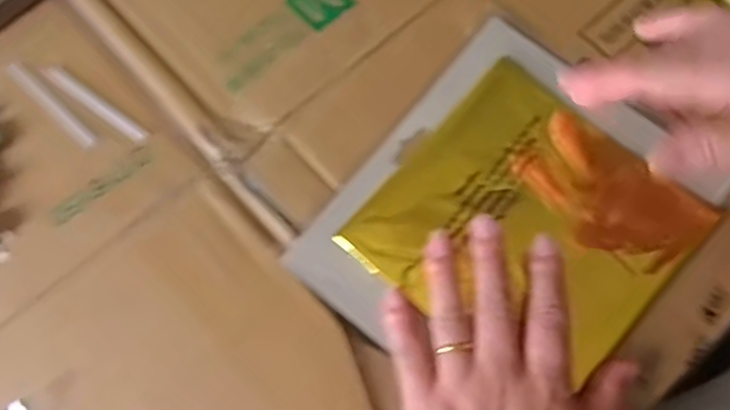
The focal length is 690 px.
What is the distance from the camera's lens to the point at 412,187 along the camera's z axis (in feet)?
1.234

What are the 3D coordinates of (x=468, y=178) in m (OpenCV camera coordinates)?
(0.057, -0.014, 0.375)

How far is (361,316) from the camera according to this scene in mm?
356

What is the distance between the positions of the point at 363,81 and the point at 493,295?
157 millimetres

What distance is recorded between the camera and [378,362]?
1.151ft

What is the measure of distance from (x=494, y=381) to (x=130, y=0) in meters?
0.325

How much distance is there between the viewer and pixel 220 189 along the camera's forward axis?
15.28 inches

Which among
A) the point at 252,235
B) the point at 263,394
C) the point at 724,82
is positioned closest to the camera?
the point at 724,82

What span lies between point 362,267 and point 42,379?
0.173 meters

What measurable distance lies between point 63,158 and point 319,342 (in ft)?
0.618

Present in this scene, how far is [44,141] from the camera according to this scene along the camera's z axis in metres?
0.408

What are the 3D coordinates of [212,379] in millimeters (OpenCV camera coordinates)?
(-77, 87, 345)

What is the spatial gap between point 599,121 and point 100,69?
0.301 m

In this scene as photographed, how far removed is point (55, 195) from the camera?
0.395 m

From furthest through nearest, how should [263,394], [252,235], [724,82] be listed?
1. [252,235]
2. [263,394]
3. [724,82]

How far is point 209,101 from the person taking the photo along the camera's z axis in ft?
1.350

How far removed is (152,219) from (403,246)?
14.0 cm

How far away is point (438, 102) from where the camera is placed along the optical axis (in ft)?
1.318

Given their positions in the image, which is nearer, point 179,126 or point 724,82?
point 724,82

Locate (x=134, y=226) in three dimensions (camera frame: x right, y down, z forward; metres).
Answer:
(-0.127, 0.012, 0.381)

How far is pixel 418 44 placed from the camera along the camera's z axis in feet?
1.384

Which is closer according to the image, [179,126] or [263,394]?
[263,394]
